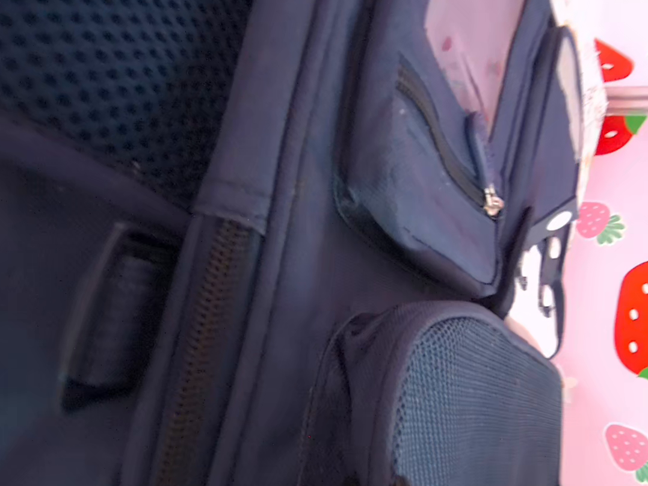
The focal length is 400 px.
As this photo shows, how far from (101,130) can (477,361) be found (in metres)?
0.119

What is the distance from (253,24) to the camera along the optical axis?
8.9 centimetres

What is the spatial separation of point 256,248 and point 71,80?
44 millimetres

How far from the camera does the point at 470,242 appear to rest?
5.99 inches

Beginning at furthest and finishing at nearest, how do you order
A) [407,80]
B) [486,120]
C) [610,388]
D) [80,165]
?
[610,388] → [486,120] → [407,80] → [80,165]

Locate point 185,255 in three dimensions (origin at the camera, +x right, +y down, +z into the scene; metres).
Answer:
(-0.028, 0.003, 0.087)

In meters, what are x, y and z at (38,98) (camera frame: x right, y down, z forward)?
(-0.051, -0.024, 0.083)

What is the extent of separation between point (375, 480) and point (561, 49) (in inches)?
9.15

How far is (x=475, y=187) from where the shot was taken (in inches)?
6.14

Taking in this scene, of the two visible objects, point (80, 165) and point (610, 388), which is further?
point (610, 388)

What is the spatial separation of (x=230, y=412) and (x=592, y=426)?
76.6 cm

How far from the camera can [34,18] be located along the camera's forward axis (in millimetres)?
81

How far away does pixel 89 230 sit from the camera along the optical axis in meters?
0.089

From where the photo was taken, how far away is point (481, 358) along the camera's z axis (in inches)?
5.17

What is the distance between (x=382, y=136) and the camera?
0.103 metres

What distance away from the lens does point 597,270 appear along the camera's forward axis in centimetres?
66.1

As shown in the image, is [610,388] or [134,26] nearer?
[134,26]

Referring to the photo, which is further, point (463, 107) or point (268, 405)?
point (463, 107)

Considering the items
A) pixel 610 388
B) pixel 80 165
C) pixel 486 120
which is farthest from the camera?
pixel 610 388

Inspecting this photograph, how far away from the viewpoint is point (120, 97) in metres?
0.089

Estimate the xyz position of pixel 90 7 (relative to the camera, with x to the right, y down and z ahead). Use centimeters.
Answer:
(-4.2, -4.0, 8.3)

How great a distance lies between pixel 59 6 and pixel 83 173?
2.7cm
